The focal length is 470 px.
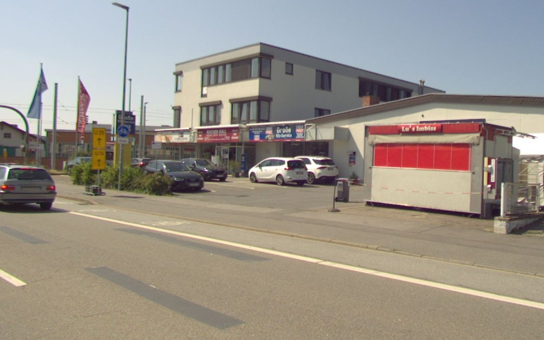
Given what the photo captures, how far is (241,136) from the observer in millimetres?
37136

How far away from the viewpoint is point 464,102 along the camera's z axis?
24.1 m

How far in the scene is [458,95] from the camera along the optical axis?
2442cm

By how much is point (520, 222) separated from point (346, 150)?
20.1 meters

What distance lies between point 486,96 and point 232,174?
906 inches

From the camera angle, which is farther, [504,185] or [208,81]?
[208,81]

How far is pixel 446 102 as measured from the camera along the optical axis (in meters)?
24.9

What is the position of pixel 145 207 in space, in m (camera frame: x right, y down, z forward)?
(-4.72, 1.37, 18.28)

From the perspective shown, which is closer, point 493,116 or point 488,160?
point 488,160

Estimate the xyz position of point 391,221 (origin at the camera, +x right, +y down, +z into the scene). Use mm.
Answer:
(3302, 1391, 12698)

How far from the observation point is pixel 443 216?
13.9 metres

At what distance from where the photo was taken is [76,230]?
36.5ft

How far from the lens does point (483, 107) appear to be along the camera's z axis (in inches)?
924

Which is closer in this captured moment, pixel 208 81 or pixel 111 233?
pixel 111 233

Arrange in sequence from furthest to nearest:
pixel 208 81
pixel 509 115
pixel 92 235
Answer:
pixel 208 81, pixel 509 115, pixel 92 235

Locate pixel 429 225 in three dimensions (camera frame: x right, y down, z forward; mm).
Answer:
(4136, 1414, 11953)

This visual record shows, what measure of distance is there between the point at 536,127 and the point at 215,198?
51.8 ft

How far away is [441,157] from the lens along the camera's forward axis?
1412cm

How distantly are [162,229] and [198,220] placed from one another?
2475mm

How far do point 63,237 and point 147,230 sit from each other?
1993mm

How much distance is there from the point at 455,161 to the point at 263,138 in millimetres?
20766

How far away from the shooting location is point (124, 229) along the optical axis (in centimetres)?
1194

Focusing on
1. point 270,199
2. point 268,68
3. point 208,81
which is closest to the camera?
point 270,199
